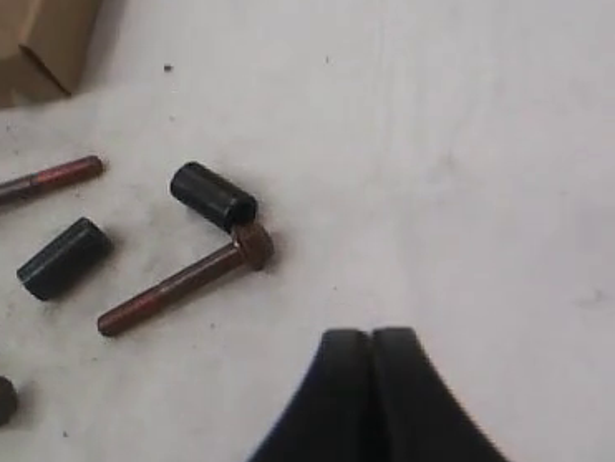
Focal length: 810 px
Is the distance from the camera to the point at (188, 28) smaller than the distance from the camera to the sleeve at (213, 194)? No
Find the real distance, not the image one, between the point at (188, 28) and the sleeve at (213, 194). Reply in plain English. It's about 5 inches.
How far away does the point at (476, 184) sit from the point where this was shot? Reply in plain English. 12 inches from the camera.
